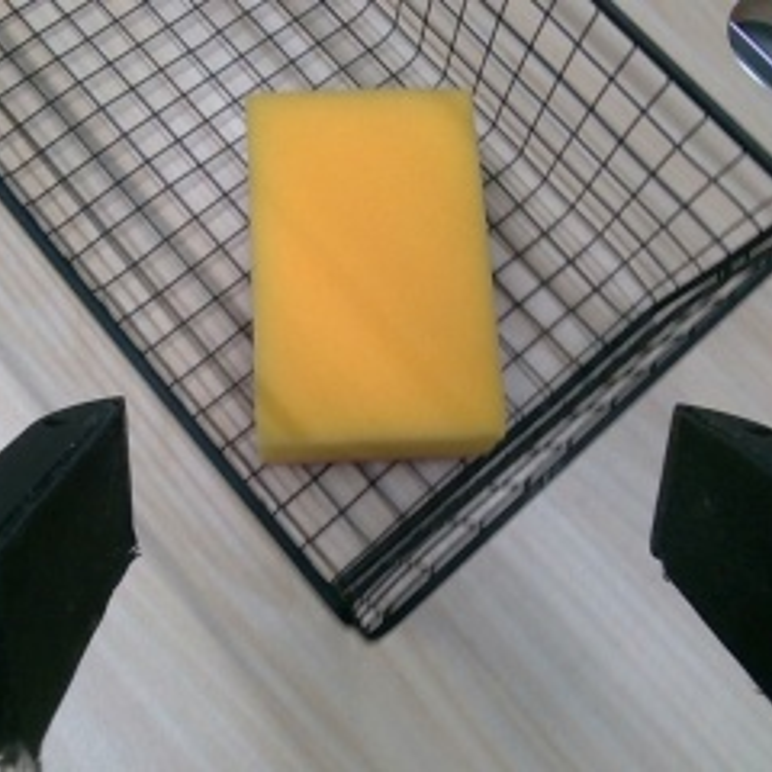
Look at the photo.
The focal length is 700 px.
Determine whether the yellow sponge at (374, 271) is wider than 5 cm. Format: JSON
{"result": true}

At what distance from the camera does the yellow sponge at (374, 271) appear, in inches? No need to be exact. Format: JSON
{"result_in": 8}

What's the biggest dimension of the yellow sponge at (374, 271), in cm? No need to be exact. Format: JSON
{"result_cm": 11}

